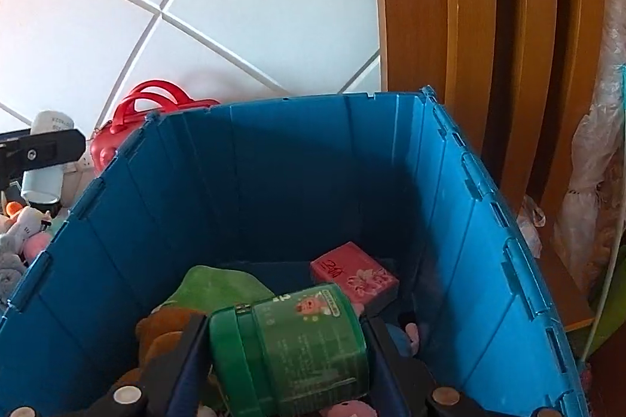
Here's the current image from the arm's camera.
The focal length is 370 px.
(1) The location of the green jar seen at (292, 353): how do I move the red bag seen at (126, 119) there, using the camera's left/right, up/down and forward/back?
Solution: Right: 12.7 inches, down: 10.5 inches, back: 22.9 inches.
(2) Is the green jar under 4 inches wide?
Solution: Yep.
